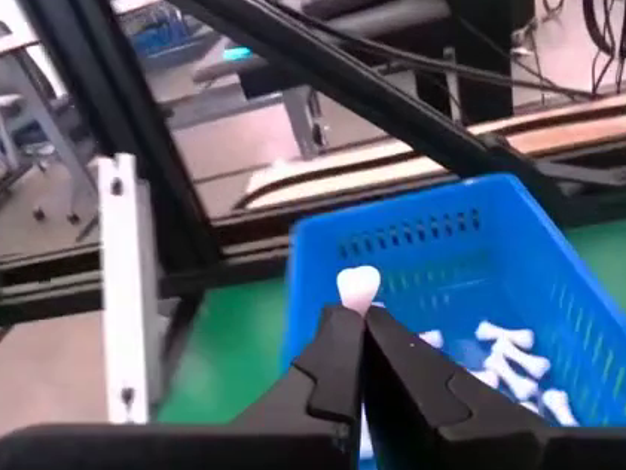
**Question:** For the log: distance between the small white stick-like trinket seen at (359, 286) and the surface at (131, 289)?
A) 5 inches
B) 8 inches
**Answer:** B) 8 inches

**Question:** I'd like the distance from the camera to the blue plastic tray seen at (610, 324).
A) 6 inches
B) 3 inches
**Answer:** A) 6 inches

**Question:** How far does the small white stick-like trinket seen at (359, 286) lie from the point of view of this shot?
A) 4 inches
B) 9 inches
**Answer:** A) 4 inches

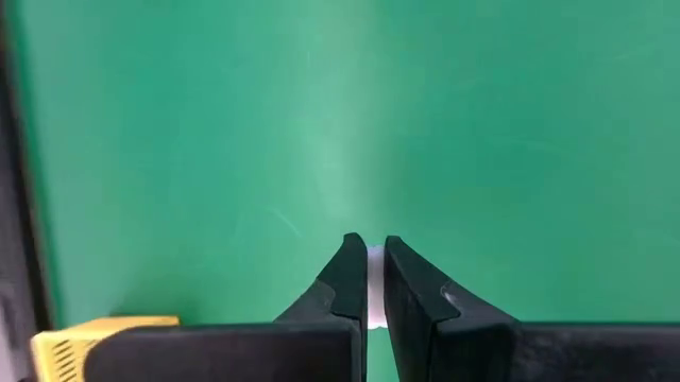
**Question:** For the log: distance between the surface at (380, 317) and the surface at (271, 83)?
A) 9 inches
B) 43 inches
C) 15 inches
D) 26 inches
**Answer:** A) 9 inches

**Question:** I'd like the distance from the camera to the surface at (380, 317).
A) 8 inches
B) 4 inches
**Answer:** B) 4 inches

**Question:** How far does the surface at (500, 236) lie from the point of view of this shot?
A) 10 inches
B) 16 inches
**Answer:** A) 10 inches

